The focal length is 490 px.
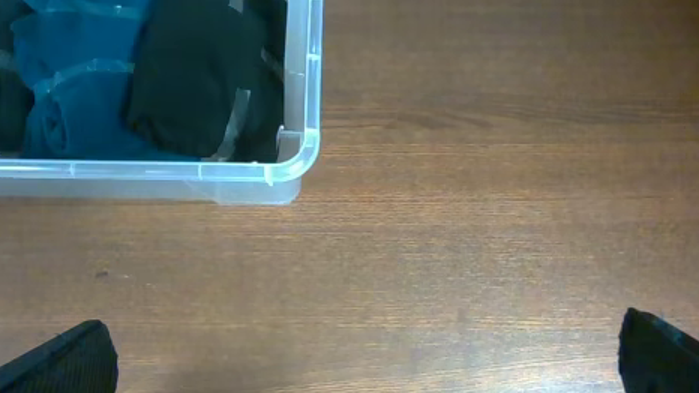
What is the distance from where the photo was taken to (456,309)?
1.385 ft

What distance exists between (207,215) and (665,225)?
16.55 inches

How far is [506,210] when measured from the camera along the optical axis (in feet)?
1.475

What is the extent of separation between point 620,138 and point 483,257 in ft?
0.620

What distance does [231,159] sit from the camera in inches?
15.54

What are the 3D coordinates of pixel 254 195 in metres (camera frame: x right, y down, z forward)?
(-0.080, -0.001, 0.411)

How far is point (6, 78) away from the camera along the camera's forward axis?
0.403 metres

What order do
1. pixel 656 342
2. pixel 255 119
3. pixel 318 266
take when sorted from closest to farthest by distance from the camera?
1. pixel 656 342
2. pixel 255 119
3. pixel 318 266

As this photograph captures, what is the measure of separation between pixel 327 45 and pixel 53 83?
0.249 m

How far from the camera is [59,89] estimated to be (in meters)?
0.363

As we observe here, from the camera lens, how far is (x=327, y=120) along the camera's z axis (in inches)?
18.34

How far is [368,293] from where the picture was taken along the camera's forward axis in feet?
1.384

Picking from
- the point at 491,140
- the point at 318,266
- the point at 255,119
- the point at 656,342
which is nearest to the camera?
the point at 656,342

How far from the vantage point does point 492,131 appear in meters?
0.471

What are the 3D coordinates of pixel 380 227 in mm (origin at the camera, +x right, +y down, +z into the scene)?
(27, 27, 439)

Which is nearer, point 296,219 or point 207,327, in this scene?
point 207,327

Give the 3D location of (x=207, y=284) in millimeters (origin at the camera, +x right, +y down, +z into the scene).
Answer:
(-120, 74, 417)

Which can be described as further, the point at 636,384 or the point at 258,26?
the point at 258,26

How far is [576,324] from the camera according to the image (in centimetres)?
42.4

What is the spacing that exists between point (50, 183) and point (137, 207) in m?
0.074

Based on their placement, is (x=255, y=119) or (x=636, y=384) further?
(x=255, y=119)

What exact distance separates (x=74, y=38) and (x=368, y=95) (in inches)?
10.25

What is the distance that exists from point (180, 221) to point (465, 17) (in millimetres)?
355
